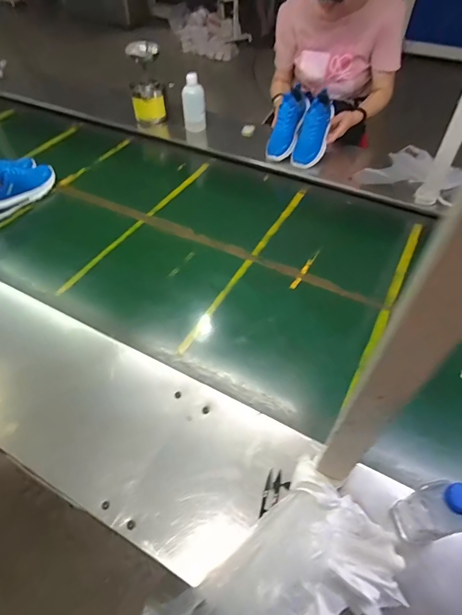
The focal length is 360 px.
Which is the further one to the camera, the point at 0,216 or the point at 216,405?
the point at 0,216

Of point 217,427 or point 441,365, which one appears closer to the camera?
point 217,427

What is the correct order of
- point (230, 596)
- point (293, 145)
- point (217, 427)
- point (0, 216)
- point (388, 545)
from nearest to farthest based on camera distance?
1. point (230, 596)
2. point (388, 545)
3. point (217, 427)
4. point (0, 216)
5. point (293, 145)

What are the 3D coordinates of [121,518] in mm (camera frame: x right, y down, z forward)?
(-168, 322, 556)

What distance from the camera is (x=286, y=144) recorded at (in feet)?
3.75

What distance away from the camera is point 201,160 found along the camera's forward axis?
1.30 m

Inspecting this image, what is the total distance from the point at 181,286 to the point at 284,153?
0.59 meters

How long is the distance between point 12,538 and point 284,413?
105.3 cm

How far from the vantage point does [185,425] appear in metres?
0.65

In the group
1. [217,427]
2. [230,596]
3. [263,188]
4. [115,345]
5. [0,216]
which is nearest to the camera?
[230,596]

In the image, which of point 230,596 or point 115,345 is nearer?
point 230,596

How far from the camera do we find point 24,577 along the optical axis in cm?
107.3

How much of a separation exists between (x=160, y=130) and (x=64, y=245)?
60.9 cm

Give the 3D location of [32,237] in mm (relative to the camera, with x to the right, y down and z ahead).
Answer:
(-566, -198, 1036)

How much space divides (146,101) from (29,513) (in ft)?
4.70

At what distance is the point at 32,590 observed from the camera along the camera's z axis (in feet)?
3.46

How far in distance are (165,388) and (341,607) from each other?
1.367 feet

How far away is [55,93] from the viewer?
82.66 inches

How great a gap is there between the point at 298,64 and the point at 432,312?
3.306ft

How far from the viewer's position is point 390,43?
1164mm

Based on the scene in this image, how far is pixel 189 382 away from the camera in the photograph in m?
0.69

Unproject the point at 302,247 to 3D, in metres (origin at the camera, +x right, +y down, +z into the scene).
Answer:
(0.249, -0.210, 1.278)

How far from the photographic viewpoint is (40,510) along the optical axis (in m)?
1.17
